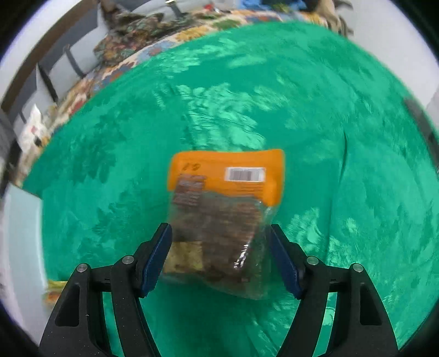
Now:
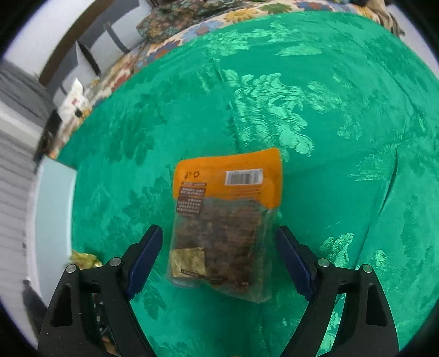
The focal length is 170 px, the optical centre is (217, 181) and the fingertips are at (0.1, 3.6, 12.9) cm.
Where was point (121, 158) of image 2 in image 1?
[84, 178]
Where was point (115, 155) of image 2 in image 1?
[78, 176]
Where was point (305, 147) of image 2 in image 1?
[257, 143]
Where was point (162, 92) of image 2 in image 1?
[120, 112]
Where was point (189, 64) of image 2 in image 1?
[144, 83]
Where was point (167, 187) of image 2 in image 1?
[132, 200]
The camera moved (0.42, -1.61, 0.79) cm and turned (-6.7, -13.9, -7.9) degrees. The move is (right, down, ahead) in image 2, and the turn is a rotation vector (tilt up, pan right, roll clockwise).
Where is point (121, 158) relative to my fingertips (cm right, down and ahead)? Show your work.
Same point in image 1: (84, 178)
Lens distortion: too large to triangulate
Depth by eye ~ 21.6 cm
Right of the camera ~ -14.1 cm
Down from the camera ~ -3.4 cm
From the fingertips = (right, down, depth) - fingertips = (-14.1, -3.4, 21.6) - (0.1, 3.6, 12.9) = (-14.2, -7.0, 8.7) cm
If I closed now, would that point be between the fingertips? no
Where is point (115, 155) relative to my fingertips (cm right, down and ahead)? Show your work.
Same point in image 1: (78, 176)
Lens distortion: too large to triangulate
Depth by eye ~ 22.6 cm
Right of the camera ~ -16.0 cm
Down from the camera ~ -4.1 cm
From the fingertips = (right, down, depth) - fingertips = (-16.0, -4.1, 22.6) - (0.1, 3.6, 12.9) = (-16.1, -7.7, 9.7) cm
If I closed now, would that point be between the fingertips? no
